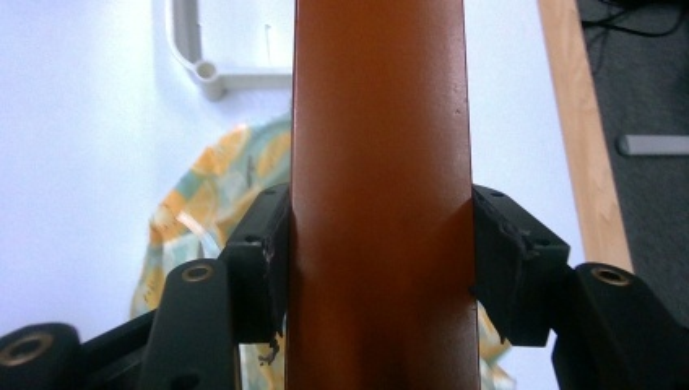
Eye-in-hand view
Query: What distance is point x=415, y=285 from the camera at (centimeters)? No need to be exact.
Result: 9 centimeters.
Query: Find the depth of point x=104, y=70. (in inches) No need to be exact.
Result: 10 inches.
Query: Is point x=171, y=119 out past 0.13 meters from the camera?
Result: Yep.
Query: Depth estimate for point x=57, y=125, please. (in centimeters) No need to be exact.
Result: 25 centimeters.
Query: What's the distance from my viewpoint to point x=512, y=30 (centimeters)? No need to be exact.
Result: 36 centimeters.
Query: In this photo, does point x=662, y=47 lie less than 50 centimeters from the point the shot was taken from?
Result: Nope.
